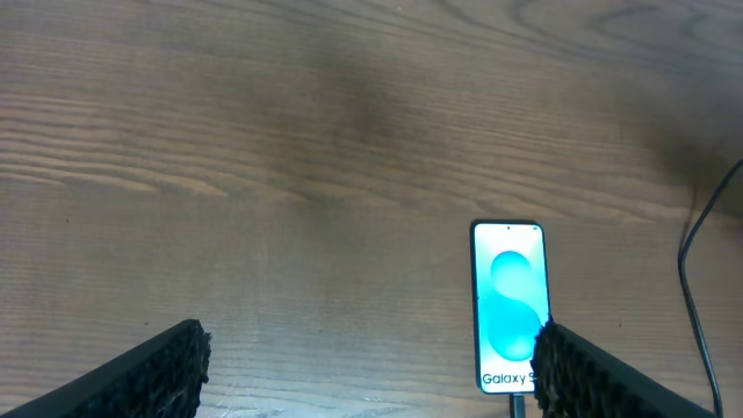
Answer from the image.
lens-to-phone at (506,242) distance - 36.8 centimeters
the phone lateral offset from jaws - 12.9 centimeters right
